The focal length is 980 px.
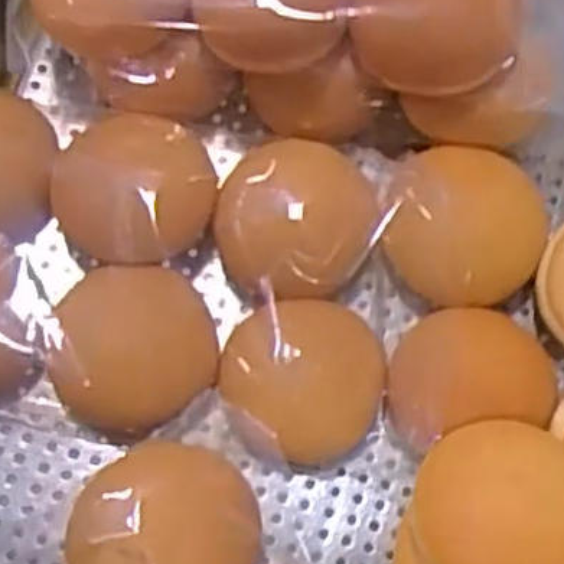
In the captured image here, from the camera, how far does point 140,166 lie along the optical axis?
0.605m

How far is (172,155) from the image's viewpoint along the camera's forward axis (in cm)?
60.4

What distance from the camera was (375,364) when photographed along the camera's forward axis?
58.9 cm

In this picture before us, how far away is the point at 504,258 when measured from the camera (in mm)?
584

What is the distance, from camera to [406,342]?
604mm

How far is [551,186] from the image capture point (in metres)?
0.643

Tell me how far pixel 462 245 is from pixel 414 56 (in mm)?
115

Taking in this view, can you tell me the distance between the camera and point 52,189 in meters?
0.609

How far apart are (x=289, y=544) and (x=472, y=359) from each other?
0.514ft

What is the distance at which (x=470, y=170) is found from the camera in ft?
1.956

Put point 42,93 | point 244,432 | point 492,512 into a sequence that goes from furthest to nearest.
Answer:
point 42,93
point 244,432
point 492,512

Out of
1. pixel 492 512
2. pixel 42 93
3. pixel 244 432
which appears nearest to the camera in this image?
pixel 492 512

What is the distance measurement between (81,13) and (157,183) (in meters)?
0.110

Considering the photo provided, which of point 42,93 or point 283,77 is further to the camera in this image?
point 42,93

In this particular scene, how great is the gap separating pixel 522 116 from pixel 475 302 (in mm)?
116

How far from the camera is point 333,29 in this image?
58.6 centimetres

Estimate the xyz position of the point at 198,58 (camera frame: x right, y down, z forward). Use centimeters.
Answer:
(-5.1, -13.7, 61.2)

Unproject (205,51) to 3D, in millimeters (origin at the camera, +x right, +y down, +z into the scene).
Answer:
(-46, -140, 606)

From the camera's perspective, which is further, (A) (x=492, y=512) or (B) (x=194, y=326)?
(B) (x=194, y=326)

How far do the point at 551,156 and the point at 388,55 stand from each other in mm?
126

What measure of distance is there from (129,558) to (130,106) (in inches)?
11.74

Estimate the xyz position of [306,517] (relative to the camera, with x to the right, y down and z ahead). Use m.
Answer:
(0.015, 0.142, 0.585)

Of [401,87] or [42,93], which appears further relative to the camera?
[42,93]
